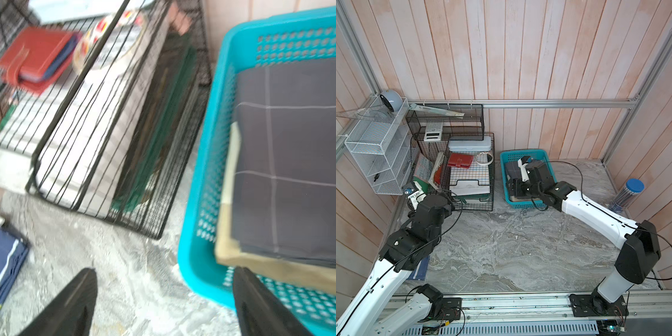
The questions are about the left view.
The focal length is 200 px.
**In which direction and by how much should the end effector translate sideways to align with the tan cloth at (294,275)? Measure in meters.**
Around 0.130 meters to the right.

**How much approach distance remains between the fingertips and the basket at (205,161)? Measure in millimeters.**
Estimated 150 millimeters.

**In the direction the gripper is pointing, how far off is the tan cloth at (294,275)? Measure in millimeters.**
79 millimeters.

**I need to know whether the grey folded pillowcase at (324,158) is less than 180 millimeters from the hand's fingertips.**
no

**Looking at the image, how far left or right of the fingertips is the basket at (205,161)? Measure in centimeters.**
From here, 3.9 centimeters to the right.

